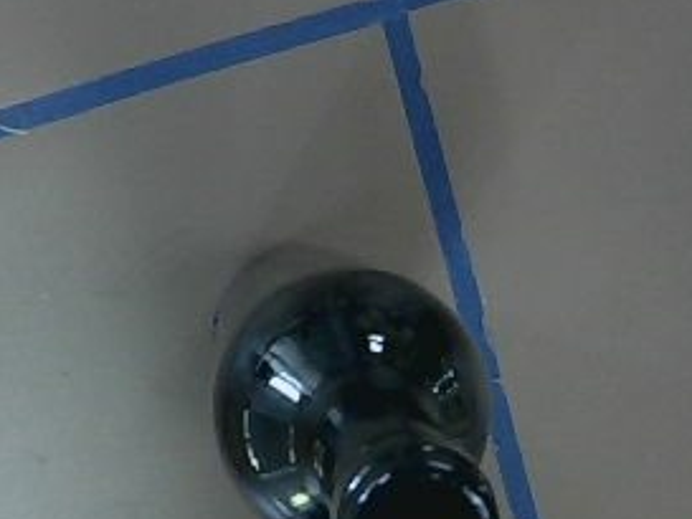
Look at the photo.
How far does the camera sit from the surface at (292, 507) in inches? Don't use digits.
Eleven inches.
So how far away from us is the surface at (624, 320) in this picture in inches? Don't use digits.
Nineteen inches.
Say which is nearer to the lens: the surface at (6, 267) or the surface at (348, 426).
The surface at (348, 426).
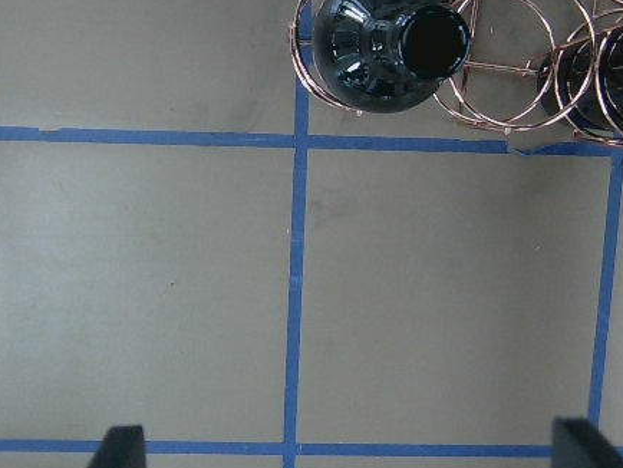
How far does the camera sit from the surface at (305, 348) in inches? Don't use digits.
Twenty inches.
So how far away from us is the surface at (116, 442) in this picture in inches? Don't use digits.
Five inches.
